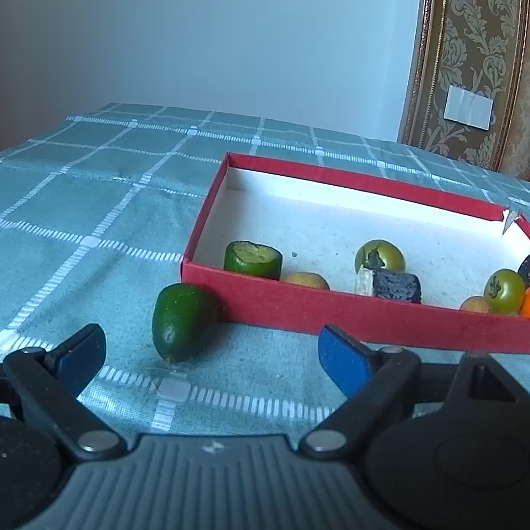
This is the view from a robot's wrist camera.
Moving the green tomato-like fruit at (378, 254) the greatest distance sideways to touch a side border, which border, left or right, would it touch?
left
In the camera's view, should the gripper head left or right to get from the cut green fruit at (185, 318) to the green tomato-like fruit at (378, 254)?
right
